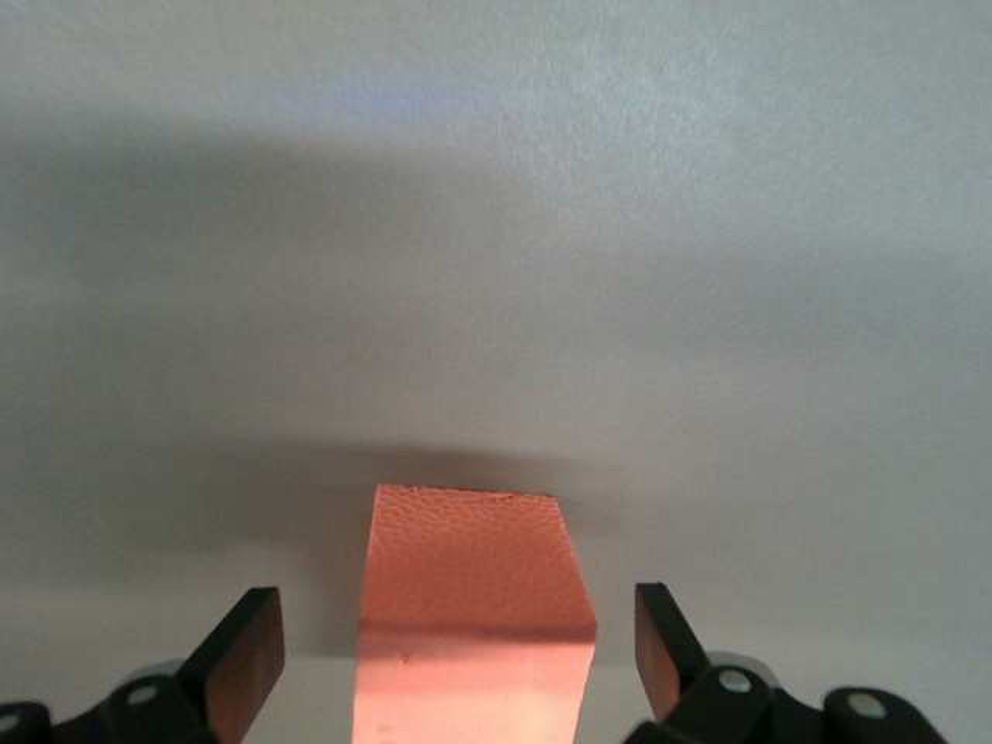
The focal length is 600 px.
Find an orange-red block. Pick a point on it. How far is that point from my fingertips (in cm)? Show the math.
Where the fingertips would meet: pixel (459, 592), depth ≈ 16.4 cm
Orange-red block: pixel (476, 626), depth ≈ 14.3 cm
Ahead = object depth - fingertip depth = 14.3 - 16.4 = -2.1 cm
Right of the fingertips ≈ 0.5 cm
Down from the fingertips ≈ 0.1 cm
Total distance = sqrt(ahead^2 + right^2 + down^2) = sqrt((-2.1)^2 + 0.5^2 + 0.1^2) = 2.2 cm
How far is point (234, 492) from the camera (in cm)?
18.7
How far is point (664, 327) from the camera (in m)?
0.183
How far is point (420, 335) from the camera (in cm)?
17.6
